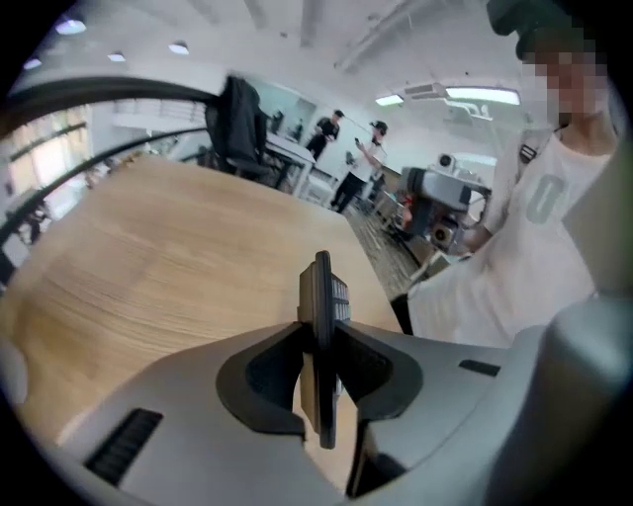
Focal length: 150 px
1. Can you tell if the surface at column 241, row 218 is more than 570 mm away from the camera?
No.
2. Is the surface at column 450, row 233 or the surface at column 195, row 234 the nearer one? Reply in plain English.
Of the two, the surface at column 450, row 233 and the surface at column 195, row 234, the one nearest the camera is the surface at column 450, row 233.
3. State how much farther from the camera the surface at column 257, row 173 is than the surface at column 226, row 277. Reply in plain English.
The distance from the camera to the surface at column 257, row 173 exceeds that to the surface at column 226, row 277 by 510 mm.
4. What's the camera depth reading for the surface at column 270, row 245? Reply in plain English.
Measured from the camera, the surface at column 270, row 245 is 324 mm away.
5. Please report the distance between the lens and the surface at column 410, row 176. Reply in plain English.
The camera sees the surface at column 410, row 176 at a depth of 126 mm.
6. how far away is the surface at column 270, row 245 from the surface at column 226, row 277
Reply in plain English.
Straight-line distance, the surface at column 226, row 277 to the surface at column 270, row 245: 123 mm.
